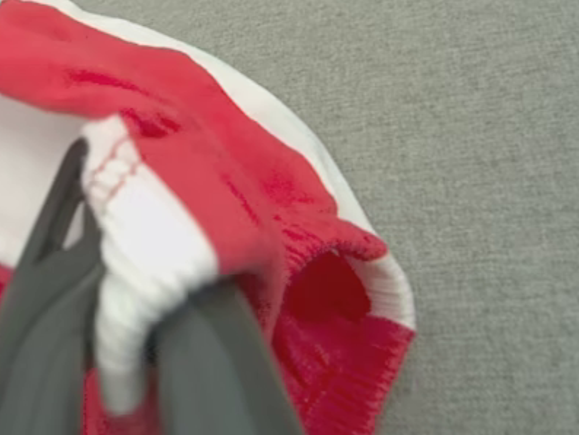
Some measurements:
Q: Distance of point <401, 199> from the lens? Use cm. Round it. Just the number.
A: 22
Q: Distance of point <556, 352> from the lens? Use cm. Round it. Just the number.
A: 19
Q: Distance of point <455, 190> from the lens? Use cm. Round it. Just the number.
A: 22
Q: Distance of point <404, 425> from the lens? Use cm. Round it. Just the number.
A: 18
